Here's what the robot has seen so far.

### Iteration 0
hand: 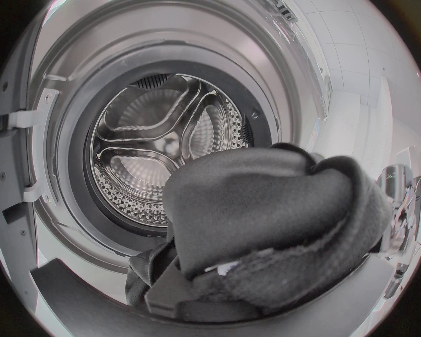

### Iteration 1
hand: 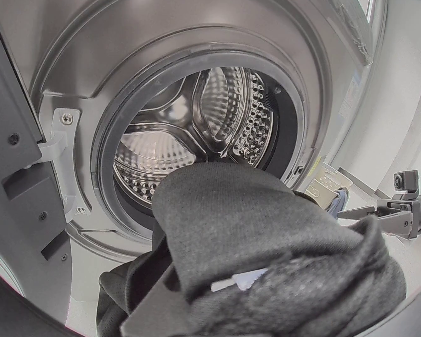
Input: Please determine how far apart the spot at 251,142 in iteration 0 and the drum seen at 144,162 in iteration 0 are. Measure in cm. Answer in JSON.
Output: {"value_cm": 35.0}

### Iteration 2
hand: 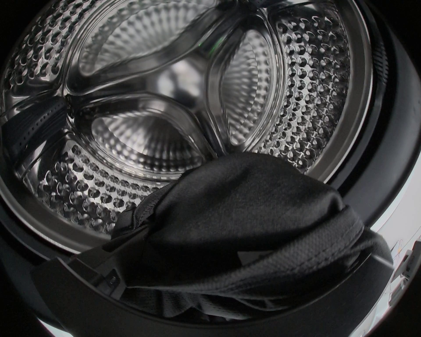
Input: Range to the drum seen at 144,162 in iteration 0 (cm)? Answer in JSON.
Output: {"value_cm": 36.8}
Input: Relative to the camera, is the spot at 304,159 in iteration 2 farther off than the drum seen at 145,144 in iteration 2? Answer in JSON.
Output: {"value": false}

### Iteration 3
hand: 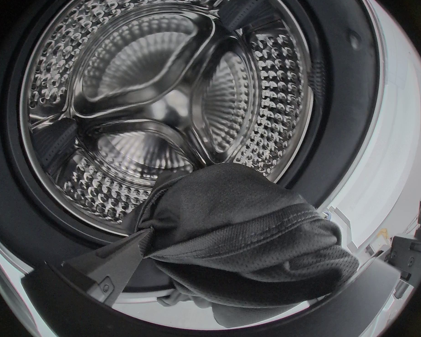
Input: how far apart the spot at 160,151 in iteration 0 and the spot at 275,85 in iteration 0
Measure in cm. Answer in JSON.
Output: {"value_cm": 36.1}
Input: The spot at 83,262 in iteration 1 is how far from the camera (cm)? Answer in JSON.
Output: {"value_cm": 20.6}
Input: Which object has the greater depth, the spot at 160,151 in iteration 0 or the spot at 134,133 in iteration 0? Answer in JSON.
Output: {"value": "spot at 160,151 in iteration 0"}
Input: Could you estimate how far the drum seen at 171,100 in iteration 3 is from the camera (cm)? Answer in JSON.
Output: {"value_cm": 23.1}
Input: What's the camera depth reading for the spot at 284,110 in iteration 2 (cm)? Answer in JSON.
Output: {"value_cm": 21.8}
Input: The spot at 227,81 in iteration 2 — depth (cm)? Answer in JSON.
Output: {"value_cm": 19.7}
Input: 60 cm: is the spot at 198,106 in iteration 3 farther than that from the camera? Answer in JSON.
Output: {"value": false}
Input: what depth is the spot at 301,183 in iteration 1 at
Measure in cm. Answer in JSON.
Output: {"value_cm": 35.5}
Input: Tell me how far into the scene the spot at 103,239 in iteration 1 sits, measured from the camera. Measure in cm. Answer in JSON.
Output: {"value_cm": 21.1}
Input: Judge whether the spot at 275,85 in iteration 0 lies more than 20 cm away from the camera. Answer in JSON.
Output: {"value": false}
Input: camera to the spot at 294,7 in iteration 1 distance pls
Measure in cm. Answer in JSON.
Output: {"value_cm": 11.1}
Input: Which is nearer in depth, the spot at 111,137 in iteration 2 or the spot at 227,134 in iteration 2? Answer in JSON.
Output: {"value": "spot at 111,137 in iteration 2"}
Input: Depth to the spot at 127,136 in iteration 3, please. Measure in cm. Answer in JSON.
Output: {"value_cm": 25.0}
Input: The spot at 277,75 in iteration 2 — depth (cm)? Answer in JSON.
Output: {"value_cm": 19.9}
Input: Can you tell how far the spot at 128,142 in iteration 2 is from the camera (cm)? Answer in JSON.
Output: {"value_cm": 22.0}
